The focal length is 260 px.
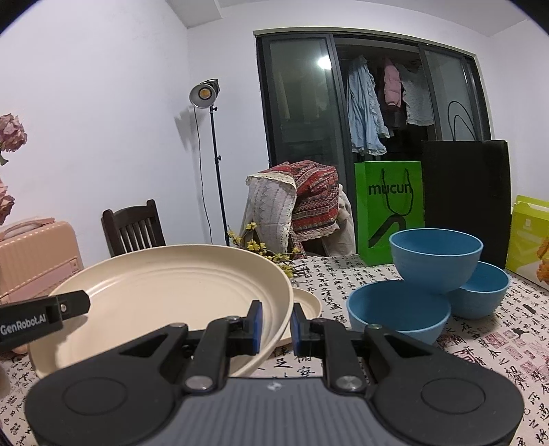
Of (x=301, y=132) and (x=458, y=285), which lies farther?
(x=301, y=132)

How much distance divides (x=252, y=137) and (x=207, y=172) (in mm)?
452

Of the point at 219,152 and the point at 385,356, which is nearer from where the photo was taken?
the point at 385,356

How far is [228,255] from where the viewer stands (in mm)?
221

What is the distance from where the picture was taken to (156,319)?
0.171 metres

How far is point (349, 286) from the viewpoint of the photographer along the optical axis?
22.26 inches

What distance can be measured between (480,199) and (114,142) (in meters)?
1.379

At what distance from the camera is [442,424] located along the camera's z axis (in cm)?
3.6

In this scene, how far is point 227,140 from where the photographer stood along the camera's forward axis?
6.100ft

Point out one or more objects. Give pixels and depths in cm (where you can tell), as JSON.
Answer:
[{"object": "top bowl", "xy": [436, 257], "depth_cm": 27.3}, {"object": "back bowl", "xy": [484, 292]}, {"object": "smaller cream plate", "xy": [309, 302], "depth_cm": 47.8}, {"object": "green bag", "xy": [389, 209], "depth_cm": 61.9}]

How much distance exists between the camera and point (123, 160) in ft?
3.273

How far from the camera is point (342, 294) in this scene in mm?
530

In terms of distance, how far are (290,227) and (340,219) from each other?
32.2 cm

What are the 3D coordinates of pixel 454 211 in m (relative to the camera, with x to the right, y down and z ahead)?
(0.478, -0.097, 0.557)

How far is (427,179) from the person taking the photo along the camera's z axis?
1.919ft

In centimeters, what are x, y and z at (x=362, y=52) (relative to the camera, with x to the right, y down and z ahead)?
(95.4, -213.9, 206.0)

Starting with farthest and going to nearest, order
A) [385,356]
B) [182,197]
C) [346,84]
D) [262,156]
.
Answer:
[346,84], [262,156], [182,197], [385,356]

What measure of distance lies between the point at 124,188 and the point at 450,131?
2760mm
